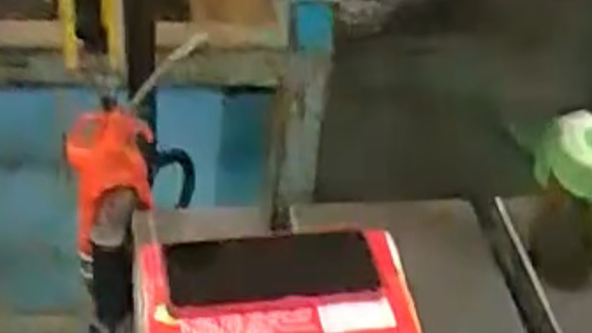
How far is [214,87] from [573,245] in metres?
0.419

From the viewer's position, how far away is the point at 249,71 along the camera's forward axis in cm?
105.8

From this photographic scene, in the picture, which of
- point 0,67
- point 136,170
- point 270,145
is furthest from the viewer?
point 270,145

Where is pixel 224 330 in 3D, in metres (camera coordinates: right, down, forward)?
(-0.052, 0.119, 0.756)

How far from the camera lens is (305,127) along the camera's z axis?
1.120m

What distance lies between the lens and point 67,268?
3.907 feet

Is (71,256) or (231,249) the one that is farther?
(71,256)

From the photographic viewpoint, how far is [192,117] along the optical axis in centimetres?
112.9

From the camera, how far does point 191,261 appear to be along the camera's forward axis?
0.846 meters

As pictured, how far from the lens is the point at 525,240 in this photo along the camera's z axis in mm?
868

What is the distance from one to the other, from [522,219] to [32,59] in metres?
0.506

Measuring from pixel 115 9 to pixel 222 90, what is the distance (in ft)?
0.782

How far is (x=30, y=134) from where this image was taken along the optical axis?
1.108 meters

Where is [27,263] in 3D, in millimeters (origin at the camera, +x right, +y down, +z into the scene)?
(-308, 111, 1183)

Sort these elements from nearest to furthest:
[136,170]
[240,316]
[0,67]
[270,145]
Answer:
[240,316]
[136,170]
[0,67]
[270,145]

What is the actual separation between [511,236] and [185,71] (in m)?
0.389

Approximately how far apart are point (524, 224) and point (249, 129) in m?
0.375

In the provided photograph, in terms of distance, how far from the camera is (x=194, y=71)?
1058 millimetres

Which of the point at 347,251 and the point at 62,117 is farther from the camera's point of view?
the point at 62,117

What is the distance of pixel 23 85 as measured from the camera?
41.86 inches

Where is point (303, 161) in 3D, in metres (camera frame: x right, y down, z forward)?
(0.009, -0.006, 1.175)

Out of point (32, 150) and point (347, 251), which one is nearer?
point (347, 251)

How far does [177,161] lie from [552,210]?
0.386m
